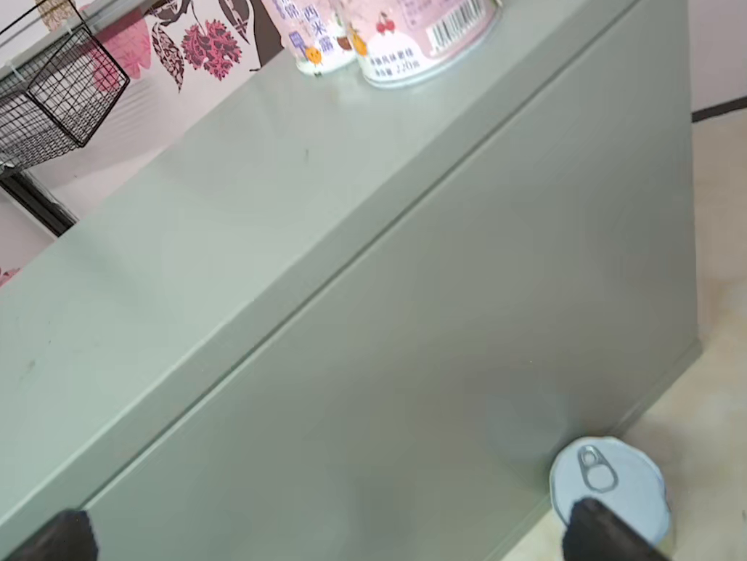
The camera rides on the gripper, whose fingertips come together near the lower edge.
In the end effector's own frame, reaching the silver-topped can at pixel (x=300, y=9) takes a move of 0.01 m left, 0.08 m up and 0.24 m forward.
